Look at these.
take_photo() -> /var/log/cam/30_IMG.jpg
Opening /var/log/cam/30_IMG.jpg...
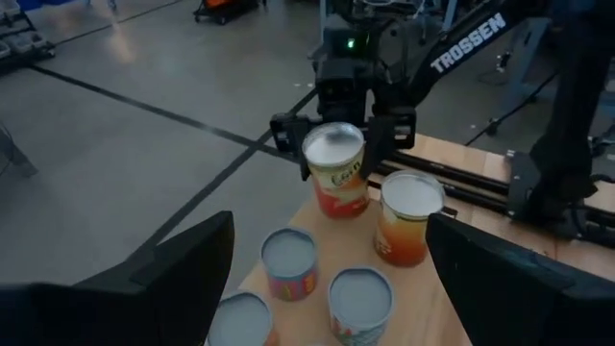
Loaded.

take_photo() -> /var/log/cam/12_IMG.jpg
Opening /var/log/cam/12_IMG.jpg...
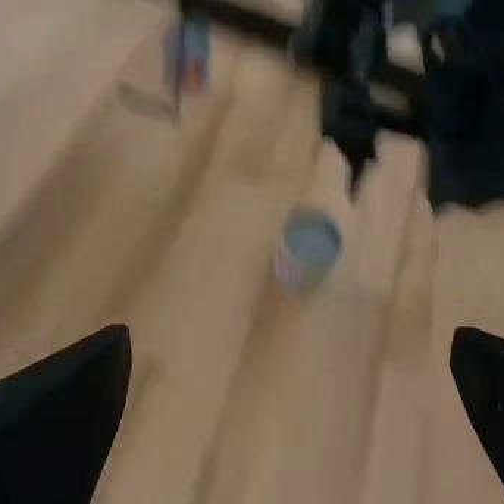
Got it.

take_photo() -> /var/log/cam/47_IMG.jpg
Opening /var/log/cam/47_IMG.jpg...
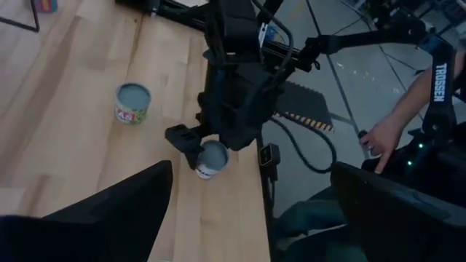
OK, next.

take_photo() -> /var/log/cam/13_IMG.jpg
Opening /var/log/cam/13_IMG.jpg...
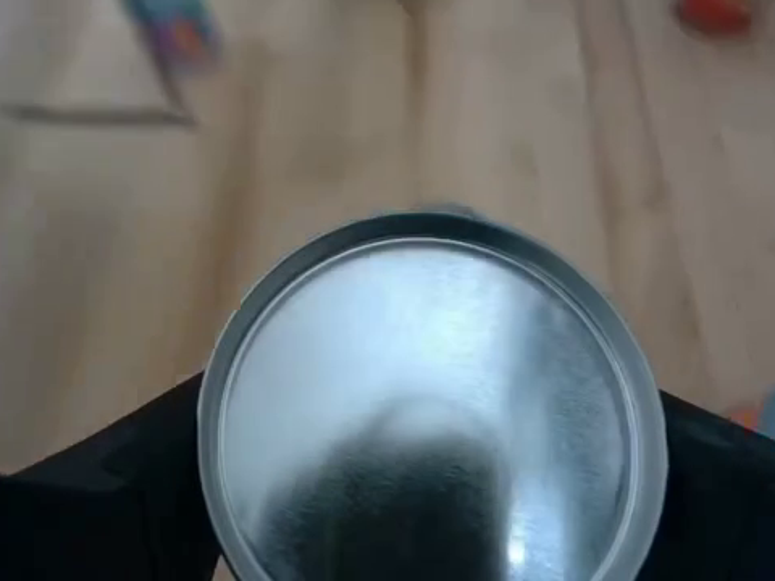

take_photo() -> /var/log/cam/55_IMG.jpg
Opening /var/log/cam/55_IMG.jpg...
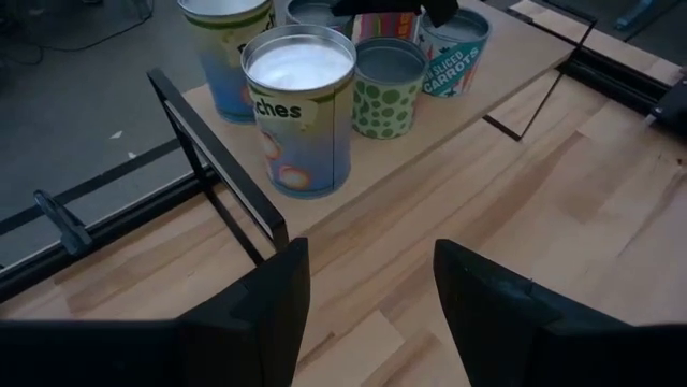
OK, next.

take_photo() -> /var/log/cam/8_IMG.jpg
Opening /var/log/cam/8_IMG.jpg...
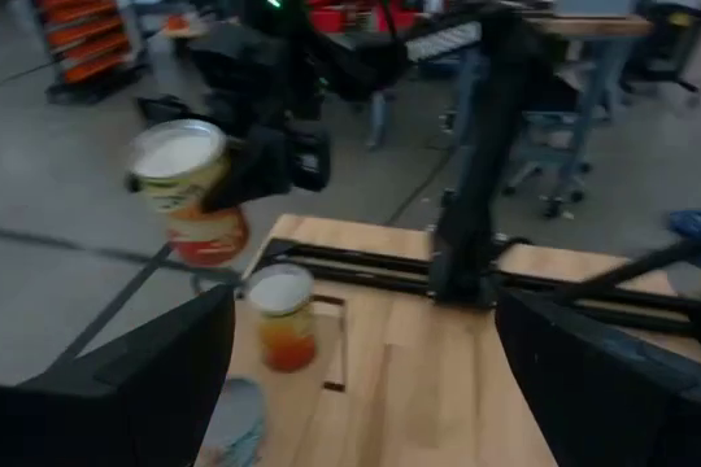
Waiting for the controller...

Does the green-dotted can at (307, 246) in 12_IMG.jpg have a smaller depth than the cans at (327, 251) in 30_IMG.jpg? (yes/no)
No
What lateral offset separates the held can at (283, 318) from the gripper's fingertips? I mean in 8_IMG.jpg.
Left 63 mm
